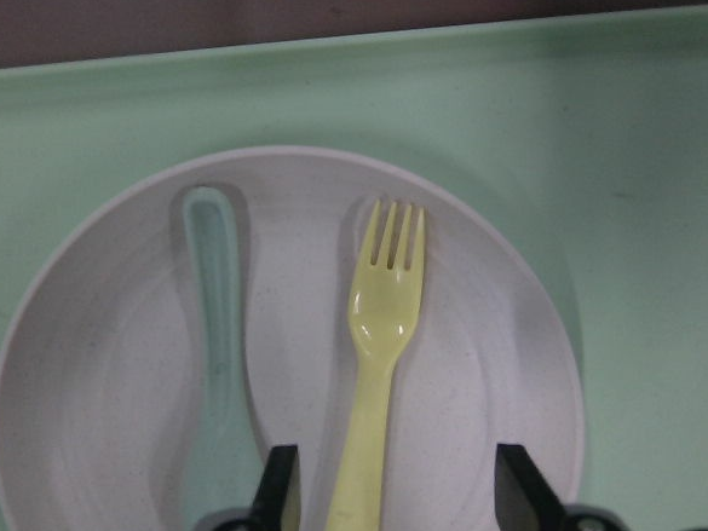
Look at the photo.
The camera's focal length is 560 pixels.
Find the real distance, not the image one, between the plate at 475,431 and the fork at 381,345.
1) 3 cm 2) 5 cm
2
Find the real distance, not the image one, between point 346,40 and point 442,323.
1) 6 cm 2) 11 cm 3) 32 cm 4) 19 cm
2
Find the real distance, not the image one, between point 707,209 and point 516,154.
1) 16 cm 2) 11 cm 3) 8 cm
3
Find the real distance, not the image one, between point 92,186 and point 392,3.
1) 3 cm 2) 6 cm 3) 12 cm 4) 1 cm
3
What's the distance from my viewpoint to point 346,40?
1) 20 cm 2) 30 cm 3) 46 cm 4) 70 cm
1
What is the distance between the camera and the plate at 475,431?
1) 11 cm 2) 22 cm
2
The fork at 381,345: less than 9.7 cm from camera?
1) Yes 2) No
2
